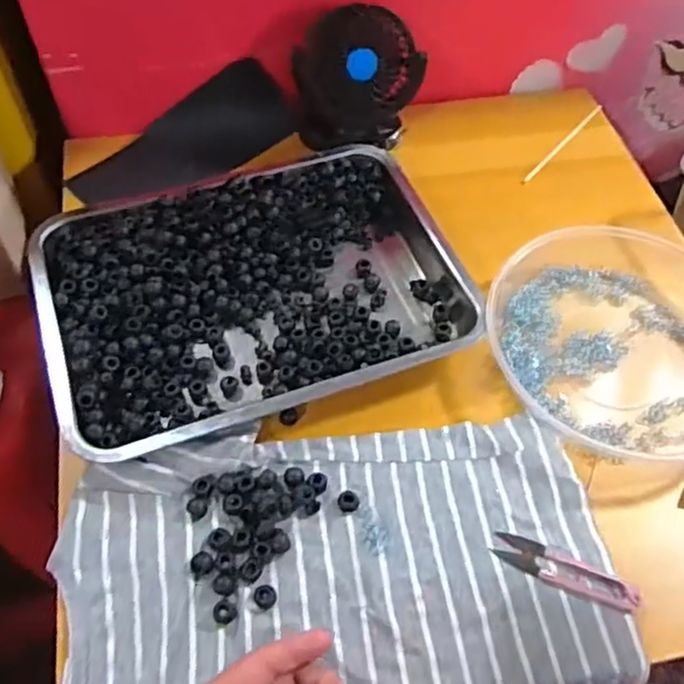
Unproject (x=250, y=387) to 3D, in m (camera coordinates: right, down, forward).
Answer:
(-0.075, 0.037, 0.565)

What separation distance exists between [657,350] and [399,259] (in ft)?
0.791

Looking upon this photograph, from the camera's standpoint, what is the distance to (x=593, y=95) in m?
0.822

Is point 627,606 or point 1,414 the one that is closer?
point 627,606

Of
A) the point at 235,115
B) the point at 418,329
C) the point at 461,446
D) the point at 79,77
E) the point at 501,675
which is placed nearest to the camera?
the point at 501,675

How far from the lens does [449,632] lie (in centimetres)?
46.4

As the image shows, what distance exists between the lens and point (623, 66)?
0.808m

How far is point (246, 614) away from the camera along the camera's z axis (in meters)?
0.462

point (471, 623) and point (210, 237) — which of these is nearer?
point (471, 623)

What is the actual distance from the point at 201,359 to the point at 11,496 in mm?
245

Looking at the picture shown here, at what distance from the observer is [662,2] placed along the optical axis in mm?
751

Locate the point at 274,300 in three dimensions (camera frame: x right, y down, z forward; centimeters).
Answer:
(-6.0, -3.7, 60.9)

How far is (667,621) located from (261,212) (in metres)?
0.824

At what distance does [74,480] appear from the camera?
508 millimetres

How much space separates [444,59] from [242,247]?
0.314 metres

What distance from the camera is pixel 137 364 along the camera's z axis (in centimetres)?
55.2

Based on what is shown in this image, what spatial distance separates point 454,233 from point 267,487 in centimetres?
29.0

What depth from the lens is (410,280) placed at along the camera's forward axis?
62.3cm

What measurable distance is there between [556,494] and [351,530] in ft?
0.512

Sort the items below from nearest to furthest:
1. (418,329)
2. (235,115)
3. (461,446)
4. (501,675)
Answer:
(501,675)
(461,446)
(418,329)
(235,115)

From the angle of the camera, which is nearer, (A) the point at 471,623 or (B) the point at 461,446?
(A) the point at 471,623

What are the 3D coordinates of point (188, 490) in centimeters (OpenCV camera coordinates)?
(-11.3, 11.0, 50.7)

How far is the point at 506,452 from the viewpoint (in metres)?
0.535
